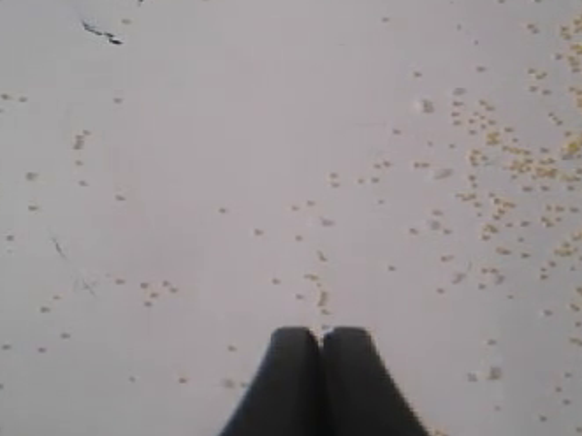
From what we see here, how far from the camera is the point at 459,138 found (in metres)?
0.269

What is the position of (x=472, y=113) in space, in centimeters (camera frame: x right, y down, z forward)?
(5.7, -3.3, 27.0)

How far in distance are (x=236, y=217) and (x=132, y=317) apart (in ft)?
0.144

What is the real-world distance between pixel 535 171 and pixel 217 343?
0.112 meters

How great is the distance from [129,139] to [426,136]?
9.4cm

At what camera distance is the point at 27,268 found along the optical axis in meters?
0.272

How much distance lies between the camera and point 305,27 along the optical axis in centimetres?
27.3

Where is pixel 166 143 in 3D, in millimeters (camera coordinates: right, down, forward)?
(-39, -24, 273)

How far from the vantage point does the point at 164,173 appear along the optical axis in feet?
0.892

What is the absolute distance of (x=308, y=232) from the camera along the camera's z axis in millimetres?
269

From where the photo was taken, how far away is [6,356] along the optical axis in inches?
10.66

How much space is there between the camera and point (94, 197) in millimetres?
272

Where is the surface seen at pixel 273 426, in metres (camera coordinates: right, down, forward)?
(-0.002, 0.021, 0.090)

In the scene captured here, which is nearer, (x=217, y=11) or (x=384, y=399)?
(x=384, y=399)

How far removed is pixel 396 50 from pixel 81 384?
142 millimetres

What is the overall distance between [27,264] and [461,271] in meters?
0.134

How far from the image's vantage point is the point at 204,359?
269mm

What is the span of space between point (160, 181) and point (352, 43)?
0.075m

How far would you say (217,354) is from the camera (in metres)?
0.268

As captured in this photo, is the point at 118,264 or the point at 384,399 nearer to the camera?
the point at 384,399

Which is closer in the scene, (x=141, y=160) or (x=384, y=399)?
(x=384, y=399)
